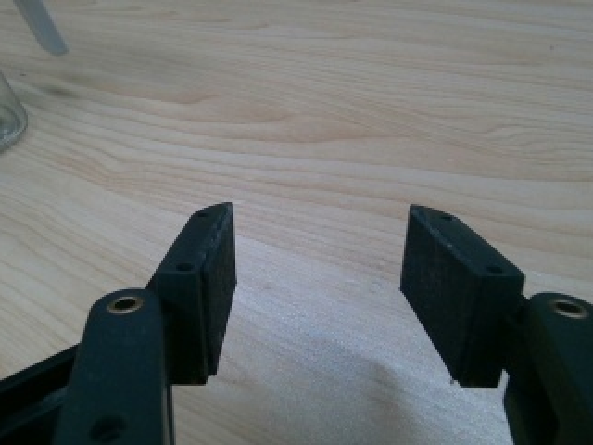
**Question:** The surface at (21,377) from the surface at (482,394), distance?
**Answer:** 11.9 cm

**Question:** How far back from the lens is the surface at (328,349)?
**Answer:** 13.3 cm

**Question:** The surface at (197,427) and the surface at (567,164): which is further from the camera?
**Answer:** the surface at (567,164)

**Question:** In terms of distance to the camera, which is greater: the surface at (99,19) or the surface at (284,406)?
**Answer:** the surface at (99,19)

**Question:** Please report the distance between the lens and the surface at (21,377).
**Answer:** 6.2 cm

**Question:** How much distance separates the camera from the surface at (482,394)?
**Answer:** 12.2 cm

